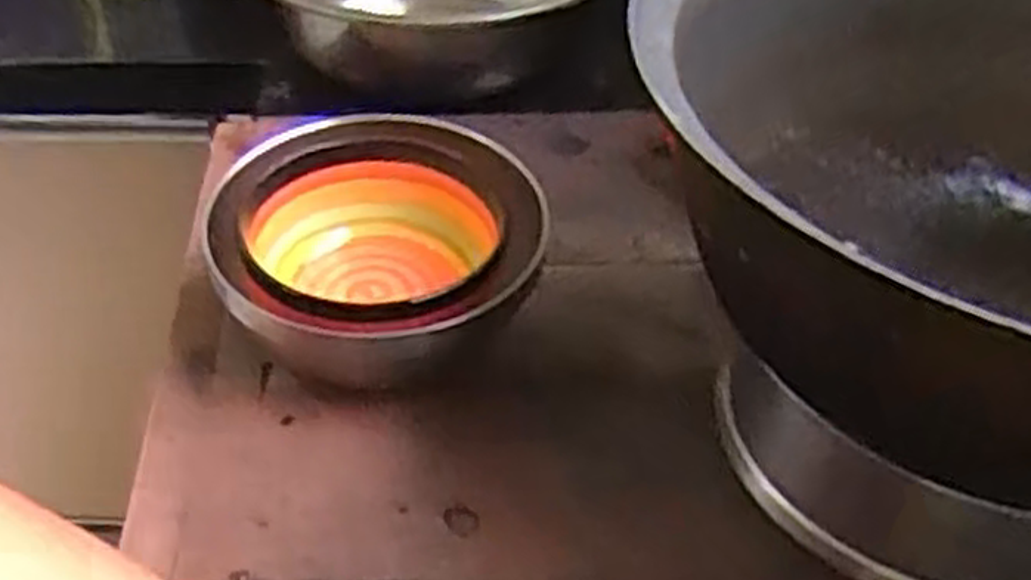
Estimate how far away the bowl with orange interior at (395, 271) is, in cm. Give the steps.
Edge pixels: (198, 232), (549, 232)
True size ≈ 19.0 cm
Size in pixels = 549 - 198 = 351 px
Focal length ≈ 1110 px
Depth = focal length × true size / size in pixels = 1110 × 19.0 / 351 = 60.1 cm
